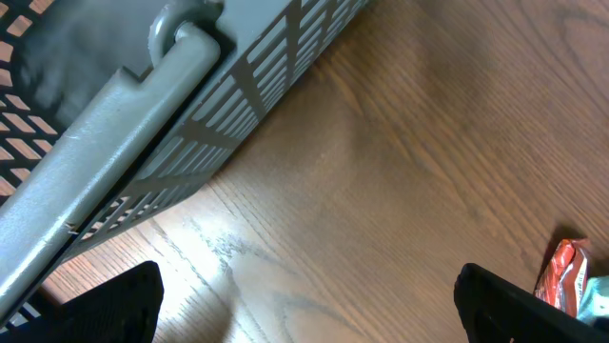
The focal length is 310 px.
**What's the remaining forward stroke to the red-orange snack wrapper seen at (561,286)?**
16.9 centimetres

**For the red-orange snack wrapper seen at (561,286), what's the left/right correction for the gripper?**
right by 27.2 centimetres

